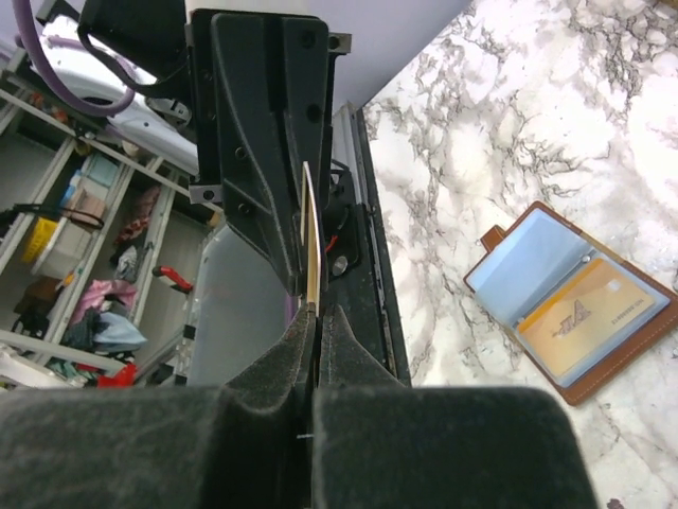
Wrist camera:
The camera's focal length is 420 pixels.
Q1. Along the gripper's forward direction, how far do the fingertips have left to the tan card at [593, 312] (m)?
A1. 0.08

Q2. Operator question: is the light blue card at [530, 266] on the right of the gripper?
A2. Yep.

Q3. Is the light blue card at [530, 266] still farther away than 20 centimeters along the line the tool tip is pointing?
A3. Nope.

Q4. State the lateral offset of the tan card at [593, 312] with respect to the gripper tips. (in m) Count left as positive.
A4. -0.19

